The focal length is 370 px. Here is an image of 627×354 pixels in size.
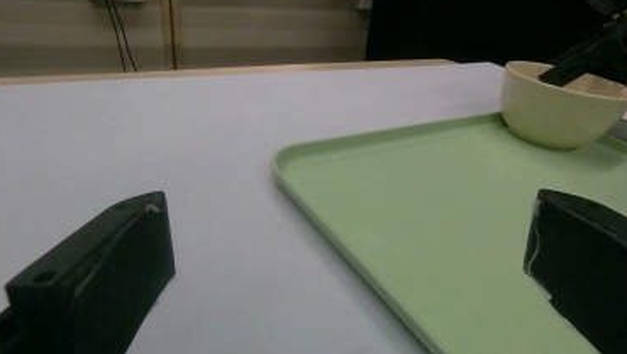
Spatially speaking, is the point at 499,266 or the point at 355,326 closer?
the point at 355,326

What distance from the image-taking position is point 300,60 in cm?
180.0

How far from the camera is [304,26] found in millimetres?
1707

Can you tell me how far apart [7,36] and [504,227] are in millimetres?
1569

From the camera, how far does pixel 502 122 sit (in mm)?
419

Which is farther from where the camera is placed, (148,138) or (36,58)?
(36,58)

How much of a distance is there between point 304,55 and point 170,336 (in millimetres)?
1764

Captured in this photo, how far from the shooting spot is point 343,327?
0.174 meters

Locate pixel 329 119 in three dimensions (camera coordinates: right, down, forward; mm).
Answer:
(17, -60, 382)

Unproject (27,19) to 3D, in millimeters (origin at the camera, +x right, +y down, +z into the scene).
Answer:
(-949, -524, 1203)

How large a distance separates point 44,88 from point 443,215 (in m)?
0.387

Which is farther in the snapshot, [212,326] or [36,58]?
[36,58]

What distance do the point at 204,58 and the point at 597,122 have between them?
4.918 ft

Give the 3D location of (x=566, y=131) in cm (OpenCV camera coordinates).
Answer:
(24.2, -4.4, 35.0)

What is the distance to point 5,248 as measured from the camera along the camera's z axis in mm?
188

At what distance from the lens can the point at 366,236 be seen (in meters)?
0.225

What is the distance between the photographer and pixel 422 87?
0.523 metres

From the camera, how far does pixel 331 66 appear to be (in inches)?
24.94

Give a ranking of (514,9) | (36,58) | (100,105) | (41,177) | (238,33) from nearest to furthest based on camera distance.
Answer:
(41,177) → (100,105) → (514,9) → (36,58) → (238,33)

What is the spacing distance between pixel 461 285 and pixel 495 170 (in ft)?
0.509

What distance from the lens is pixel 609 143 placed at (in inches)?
15.47

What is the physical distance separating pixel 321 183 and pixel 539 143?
0.826ft

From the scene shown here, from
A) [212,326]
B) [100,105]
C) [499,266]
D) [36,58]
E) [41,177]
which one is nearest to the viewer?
[212,326]
